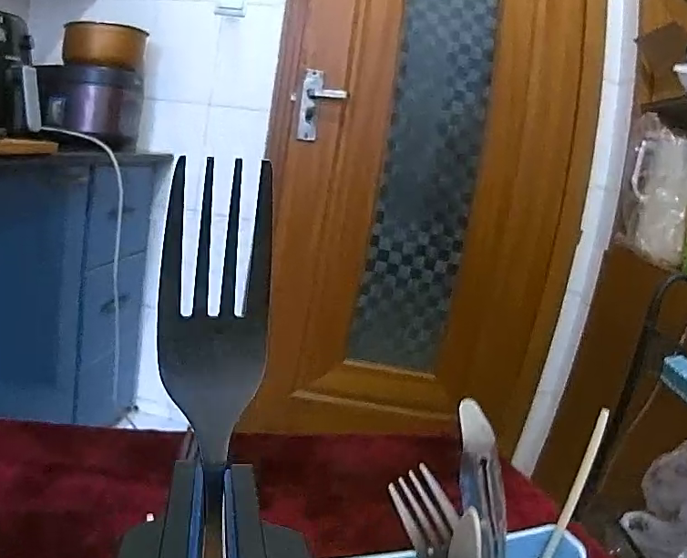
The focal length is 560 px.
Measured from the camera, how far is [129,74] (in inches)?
49.47

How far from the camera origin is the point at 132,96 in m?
1.290

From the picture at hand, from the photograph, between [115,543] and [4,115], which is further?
[4,115]

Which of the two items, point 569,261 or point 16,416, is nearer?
point 16,416

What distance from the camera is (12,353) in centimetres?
88.1

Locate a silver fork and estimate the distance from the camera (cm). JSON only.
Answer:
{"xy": [423, 511], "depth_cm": 21.1}

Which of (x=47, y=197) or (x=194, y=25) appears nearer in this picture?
(x=47, y=197)

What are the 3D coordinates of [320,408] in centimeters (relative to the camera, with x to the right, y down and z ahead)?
(-5.8, 34.7, 149.8)

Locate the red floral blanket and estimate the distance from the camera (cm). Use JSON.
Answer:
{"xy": [13, 484], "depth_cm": 31.0}

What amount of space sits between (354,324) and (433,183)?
0.417 meters

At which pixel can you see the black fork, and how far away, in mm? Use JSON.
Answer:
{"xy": [214, 359], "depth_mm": 132}

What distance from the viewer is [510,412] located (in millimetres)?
1538

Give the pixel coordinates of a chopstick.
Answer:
(580, 484)

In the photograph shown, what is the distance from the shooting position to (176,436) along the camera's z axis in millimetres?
435

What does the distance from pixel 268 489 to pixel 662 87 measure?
1.290 m

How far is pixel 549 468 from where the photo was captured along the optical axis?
138.0 cm

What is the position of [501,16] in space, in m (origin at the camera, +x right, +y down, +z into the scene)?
(0.443, -0.681, 1.330)

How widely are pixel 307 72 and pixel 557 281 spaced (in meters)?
0.842

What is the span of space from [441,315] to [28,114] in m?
1.102

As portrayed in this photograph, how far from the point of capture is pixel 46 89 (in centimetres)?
117.2

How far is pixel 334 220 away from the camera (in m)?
1.405
